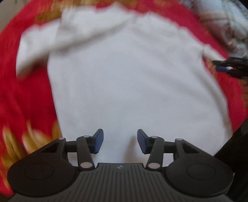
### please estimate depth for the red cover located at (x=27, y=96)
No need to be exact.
17 cm from the camera.

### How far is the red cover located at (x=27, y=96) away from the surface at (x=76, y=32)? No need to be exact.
Roughly 19 cm.

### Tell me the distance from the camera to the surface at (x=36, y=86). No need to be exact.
18 cm or so.

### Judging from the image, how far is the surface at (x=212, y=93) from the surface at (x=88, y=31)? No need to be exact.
It comes to 41 cm.

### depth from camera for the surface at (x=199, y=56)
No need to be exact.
Estimated at 33 cm.

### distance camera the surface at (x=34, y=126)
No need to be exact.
About 16 cm from the camera.

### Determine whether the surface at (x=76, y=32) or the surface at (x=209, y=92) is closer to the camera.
The surface at (x=76, y=32) is nearer the lens.

